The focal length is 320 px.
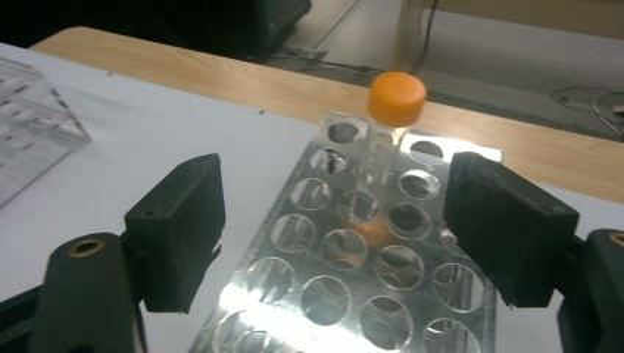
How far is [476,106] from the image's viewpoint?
136.9 centimetres

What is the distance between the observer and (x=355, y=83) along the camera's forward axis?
4.990ft

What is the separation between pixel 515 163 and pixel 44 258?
38.2 centimetres

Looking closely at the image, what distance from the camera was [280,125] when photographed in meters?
0.300

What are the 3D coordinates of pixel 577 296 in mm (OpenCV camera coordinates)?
(56, 25, 66)

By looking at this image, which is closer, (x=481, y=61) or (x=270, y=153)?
(x=270, y=153)

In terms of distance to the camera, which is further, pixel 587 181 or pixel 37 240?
pixel 587 181

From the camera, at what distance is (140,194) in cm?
25.2

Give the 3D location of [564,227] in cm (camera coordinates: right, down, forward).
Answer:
(5.6, 1.1, 7.0)

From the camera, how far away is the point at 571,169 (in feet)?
0.926

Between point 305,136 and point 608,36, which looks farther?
point 608,36

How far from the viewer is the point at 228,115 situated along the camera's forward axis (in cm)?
31.2

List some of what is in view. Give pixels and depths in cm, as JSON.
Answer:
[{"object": "capped tube", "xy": [386, 138], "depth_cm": 13.1}, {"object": "metal rack", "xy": [331, 293], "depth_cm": 12.5}]

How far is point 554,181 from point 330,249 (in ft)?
0.809

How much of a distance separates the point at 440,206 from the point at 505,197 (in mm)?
72

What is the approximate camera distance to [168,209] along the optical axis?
2.72 inches

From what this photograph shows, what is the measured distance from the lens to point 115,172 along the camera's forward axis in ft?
0.880

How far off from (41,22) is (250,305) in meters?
1.325
